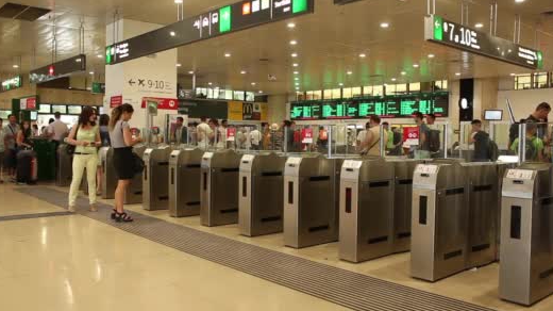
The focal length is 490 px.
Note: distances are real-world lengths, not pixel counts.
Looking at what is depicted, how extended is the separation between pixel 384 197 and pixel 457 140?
151 cm

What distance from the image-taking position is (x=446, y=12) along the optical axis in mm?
9728

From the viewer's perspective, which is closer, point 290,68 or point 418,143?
point 418,143

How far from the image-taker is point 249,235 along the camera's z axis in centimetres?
595

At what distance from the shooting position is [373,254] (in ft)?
16.6

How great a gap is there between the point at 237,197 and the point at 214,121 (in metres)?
2.38

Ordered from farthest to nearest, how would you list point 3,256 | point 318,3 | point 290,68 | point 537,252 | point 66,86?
point 66,86 → point 290,68 → point 318,3 → point 3,256 → point 537,252

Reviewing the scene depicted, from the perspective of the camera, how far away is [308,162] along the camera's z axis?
5446mm

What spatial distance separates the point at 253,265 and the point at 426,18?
394 cm

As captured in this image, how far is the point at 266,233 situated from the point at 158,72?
5986 millimetres

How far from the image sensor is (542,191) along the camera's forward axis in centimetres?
387

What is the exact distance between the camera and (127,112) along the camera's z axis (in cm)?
643

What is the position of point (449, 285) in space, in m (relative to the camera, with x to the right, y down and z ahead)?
(1.47, 1.11, 4.22)

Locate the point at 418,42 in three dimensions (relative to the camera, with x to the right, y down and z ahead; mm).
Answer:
(3573, -2854, 12425)

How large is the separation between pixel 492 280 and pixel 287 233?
6.95 ft

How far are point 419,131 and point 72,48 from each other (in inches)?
467

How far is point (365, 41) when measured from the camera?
12.4 metres

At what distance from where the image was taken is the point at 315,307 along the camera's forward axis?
351 centimetres

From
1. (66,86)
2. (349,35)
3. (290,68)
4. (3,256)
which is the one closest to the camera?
(3,256)

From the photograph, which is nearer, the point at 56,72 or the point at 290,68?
the point at 56,72

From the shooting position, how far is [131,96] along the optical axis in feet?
33.9

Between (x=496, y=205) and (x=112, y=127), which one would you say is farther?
(x=112, y=127)

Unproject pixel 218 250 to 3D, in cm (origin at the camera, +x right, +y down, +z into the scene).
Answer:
(-61, 100, 512)
